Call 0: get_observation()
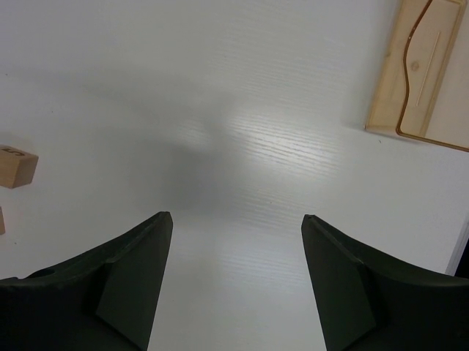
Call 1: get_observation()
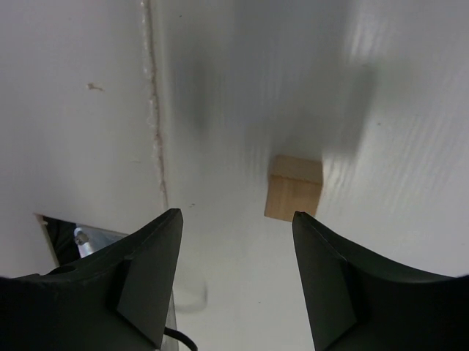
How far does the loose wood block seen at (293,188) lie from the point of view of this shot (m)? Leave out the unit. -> 0.159
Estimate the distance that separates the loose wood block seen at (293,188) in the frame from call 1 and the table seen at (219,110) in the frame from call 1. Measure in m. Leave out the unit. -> 0.065
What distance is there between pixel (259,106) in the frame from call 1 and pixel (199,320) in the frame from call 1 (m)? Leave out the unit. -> 0.219
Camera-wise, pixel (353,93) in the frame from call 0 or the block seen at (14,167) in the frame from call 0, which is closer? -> block seen at (14,167) in the frame from call 0
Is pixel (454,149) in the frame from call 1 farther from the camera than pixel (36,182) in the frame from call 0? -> nope
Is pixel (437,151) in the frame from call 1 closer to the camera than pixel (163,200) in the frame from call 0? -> yep
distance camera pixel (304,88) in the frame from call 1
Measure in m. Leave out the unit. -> 0.160
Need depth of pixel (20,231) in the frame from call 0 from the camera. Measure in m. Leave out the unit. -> 0.298
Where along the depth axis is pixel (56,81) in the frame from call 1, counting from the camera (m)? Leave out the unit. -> 0.187
